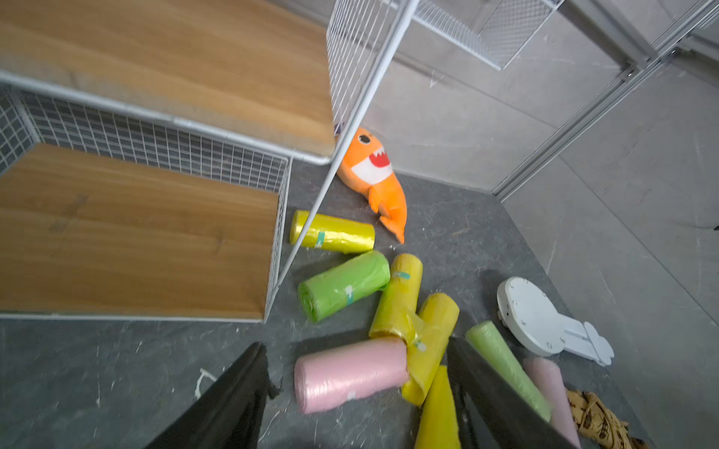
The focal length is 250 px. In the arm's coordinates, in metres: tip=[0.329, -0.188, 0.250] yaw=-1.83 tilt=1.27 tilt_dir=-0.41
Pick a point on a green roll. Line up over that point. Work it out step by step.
Green roll: pixel (338, 287)
Going straight down, the gripper lands at: (258, 430)
Offset right in the image ≈ 0.057 m
Offset up in the image ≈ 0.132 m
Image right, in the arm's axes = (cos(yaw), sin(yaw)) = (cos(-1.83), sin(-1.83)) = (-0.256, -0.967)
Image up, in the arm's axes = (-sin(yaw), cos(yaw)) = (0.967, -0.256)
Move = offset right · image right + offset up · image up = 0.057 · (-0.256, -0.967) + 0.132 · (0.967, -0.256) = (0.113, -0.089) m
Goal = tip + move = (0.329, -0.188) + (0.113, -0.089) = (0.442, -0.277) m
Length of the move = √(0.113² + (-0.089)²) = 0.144 m
Lined up to begin with (within 0.02 m)? 0.144 ≥ 0.02, so no
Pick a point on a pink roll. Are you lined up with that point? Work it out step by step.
Pink roll: pixel (340, 375)
Going straight down, the gripper lands at: (258, 430)
Offset right in the image ≈ 0.069 m
Offset up in the image ≈ 0.042 m
Image right, in the arm's axes = (cos(yaw), sin(yaw)) = (cos(-1.83), sin(-1.83)) = (-0.256, -0.967)
Image up, in the arm's axes = (-sin(yaw), cos(yaw)) = (0.967, -0.256)
Move = offset right · image right + offset up · image up = 0.069 · (-0.256, -0.967) + 0.042 · (0.967, -0.256) = (0.023, -0.077) m
Goal = tip + move = (0.329, -0.188) + (0.023, -0.077) = (0.352, -0.265) m
Length of the move = √(0.023² + (-0.077)²) = 0.080 m
Lined up (within 0.02 m)? 0.080 ≥ 0.02, so no
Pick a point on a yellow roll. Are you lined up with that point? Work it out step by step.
Yellow roll: pixel (335, 234)
Going straight down, the gripper lands at: (258, 430)
Offset right in the image ≈ 0.050 m
Offset up in the image ≈ 0.216 m
Image right, in the arm's axes = (cos(yaw), sin(yaw)) = (cos(-1.83), sin(-1.83)) = (-0.256, -0.967)
Image up, in the arm's axes = (-sin(yaw), cos(yaw)) = (0.967, -0.256)
Move = offset right · image right + offset up · image up = 0.050 · (-0.256, -0.967) + 0.216 · (0.967, -0.256) = (0.196, -0.104) m
Goal = tip + move = (0.329, -0.188) + (0.196, -0.104) = (0.525, -0.292) m
Length of the move = √(0.196² + (-0.104)²) = 0.222 m
Lined up (within 0.02 m)? 0.222 ≥ 0.02, so no
